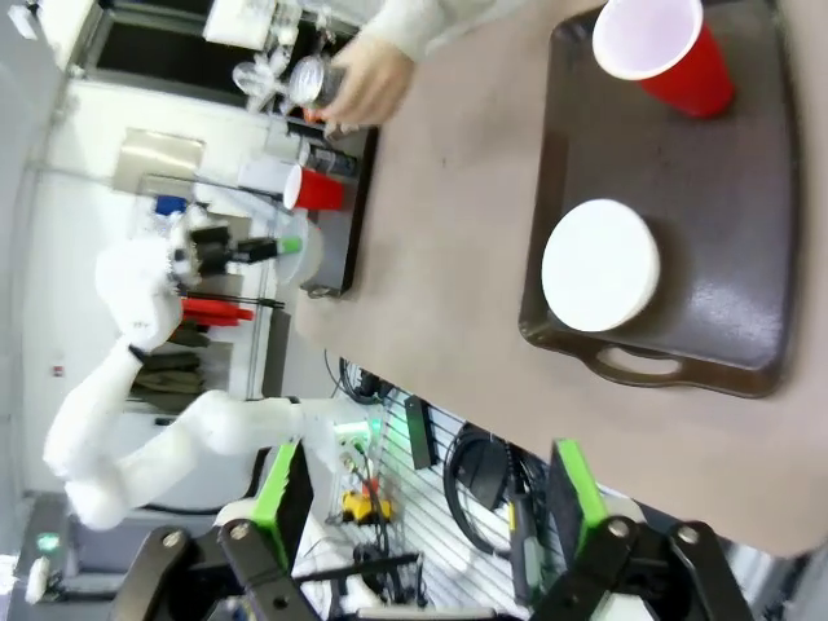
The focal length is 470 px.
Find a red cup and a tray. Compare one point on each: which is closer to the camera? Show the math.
Red cup: pixel (312, 190), depth ≈ 95.6 cm
Tray: pixel (712, 184), depth ≈ 33.6 cm
Comparison: 33.6 < 95.6
Closer: tray
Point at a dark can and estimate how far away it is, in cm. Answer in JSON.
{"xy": [317, 158], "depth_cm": 92.8}
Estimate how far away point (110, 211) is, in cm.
379.4
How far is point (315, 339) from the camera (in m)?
1.062
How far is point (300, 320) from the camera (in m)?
1.170
